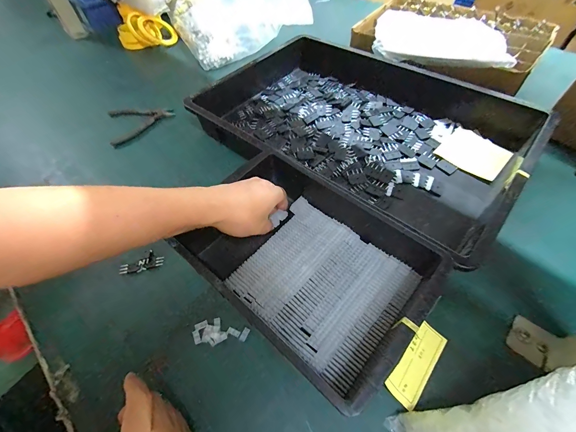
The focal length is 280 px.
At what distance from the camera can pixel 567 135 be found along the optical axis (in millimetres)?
506

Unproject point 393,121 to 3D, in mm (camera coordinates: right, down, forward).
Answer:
(215, -192, 575)

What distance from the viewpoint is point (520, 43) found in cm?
62.4

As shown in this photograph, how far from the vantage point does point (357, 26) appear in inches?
27.54

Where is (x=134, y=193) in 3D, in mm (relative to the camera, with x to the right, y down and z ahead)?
(-152, -22, 281)

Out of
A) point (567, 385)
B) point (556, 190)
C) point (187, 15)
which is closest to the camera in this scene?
point (567, 385)

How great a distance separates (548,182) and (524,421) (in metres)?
0.405

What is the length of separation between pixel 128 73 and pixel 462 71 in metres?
0.922

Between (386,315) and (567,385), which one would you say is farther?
(386,315)

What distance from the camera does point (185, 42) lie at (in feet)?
2.696

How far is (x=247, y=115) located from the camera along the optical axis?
23.95 inches

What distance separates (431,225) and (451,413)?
0.241 metres

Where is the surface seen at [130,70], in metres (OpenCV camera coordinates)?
(-0.489, -0.451, 0.884)

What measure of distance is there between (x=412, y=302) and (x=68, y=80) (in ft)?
3.913

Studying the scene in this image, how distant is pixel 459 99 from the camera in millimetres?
595

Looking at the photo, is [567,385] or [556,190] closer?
[567,385]

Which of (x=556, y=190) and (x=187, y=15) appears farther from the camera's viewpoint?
(x=187, y=15)

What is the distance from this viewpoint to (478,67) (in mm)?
565

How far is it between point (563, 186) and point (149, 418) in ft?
2.174

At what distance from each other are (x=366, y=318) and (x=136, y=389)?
0.249m

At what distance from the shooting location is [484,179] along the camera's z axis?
0.476m

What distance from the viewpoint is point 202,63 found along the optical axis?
2.411 ft

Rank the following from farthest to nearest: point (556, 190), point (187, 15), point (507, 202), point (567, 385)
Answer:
point (187, 15), point (556, 190), point (507, 202), point (567, 385)
